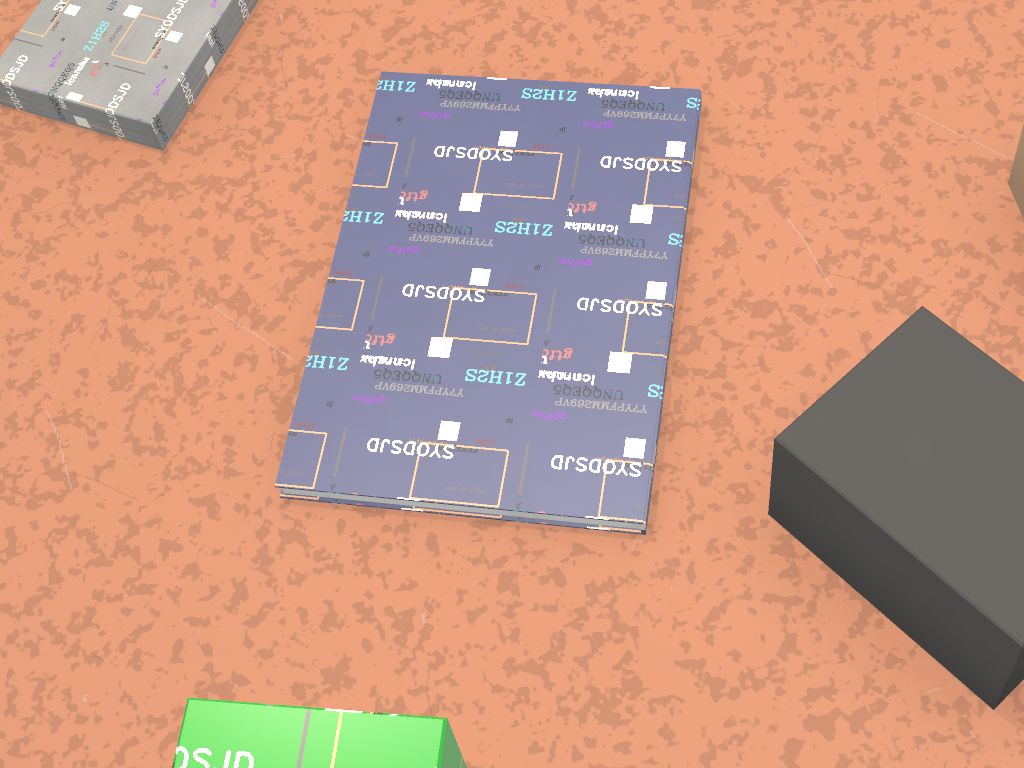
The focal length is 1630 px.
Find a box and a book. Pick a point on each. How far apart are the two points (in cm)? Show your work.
Box: at (920, 496), depth ≈ 59.4 cm
Book: at (500, 303), depth ≈ 72.2 cm
Difference in the image plane ≈ 17.2 cm
Depth difference = 72.2 − 59.4 = 12.8 cm
Distance = √(difference in the image plane² + depth difference²) = √(17.2² + 12.8²) = 21.4 cm
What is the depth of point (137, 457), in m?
0.713
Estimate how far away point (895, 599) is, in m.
0.622
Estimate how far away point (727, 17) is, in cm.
80.9
